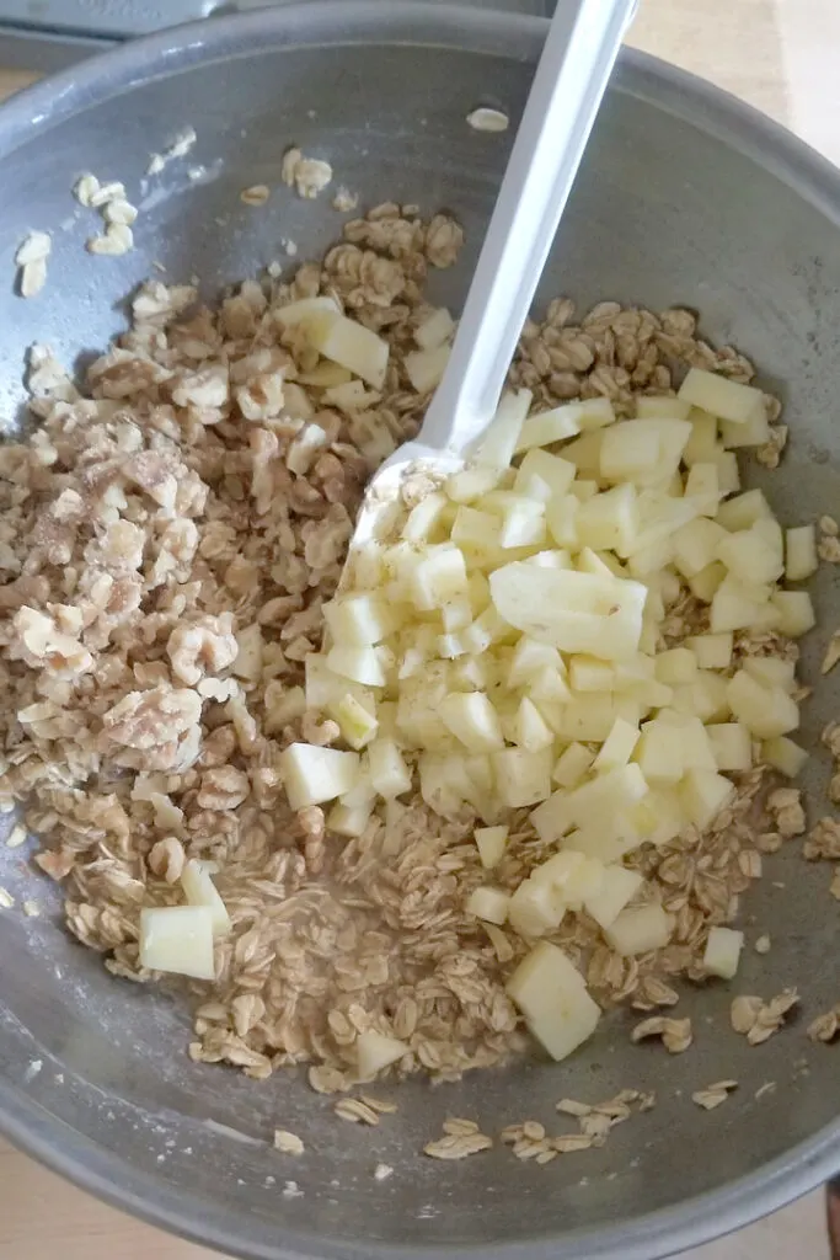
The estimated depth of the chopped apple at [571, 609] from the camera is sixteen inches.
